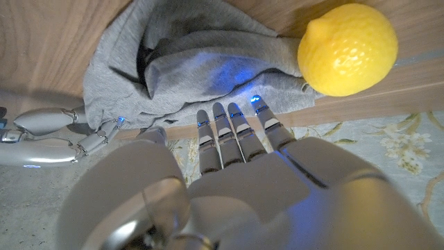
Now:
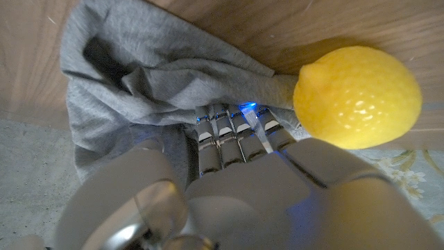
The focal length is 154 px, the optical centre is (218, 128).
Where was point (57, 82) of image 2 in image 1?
[75, 69]
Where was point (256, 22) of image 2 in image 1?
out of view
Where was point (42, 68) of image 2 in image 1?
[64, 52]
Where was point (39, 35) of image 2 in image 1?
[69, 12]
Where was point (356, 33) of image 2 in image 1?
out of view
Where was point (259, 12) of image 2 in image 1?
out of view
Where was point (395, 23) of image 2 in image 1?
out of view
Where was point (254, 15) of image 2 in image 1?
out of view
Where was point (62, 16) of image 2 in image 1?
out of view
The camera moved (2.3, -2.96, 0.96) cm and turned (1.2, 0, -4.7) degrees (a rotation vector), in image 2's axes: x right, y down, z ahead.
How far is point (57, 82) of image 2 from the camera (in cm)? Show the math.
In image 1: (75, 69)
Lens distortion: small, but non-square pixels can throw off triangulation
Estimated depth ≈ 20.2 cm
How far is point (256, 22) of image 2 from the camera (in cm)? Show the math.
In image 1: out of view, so can't triangulate
Estimated depth ≈ 9.1 cm
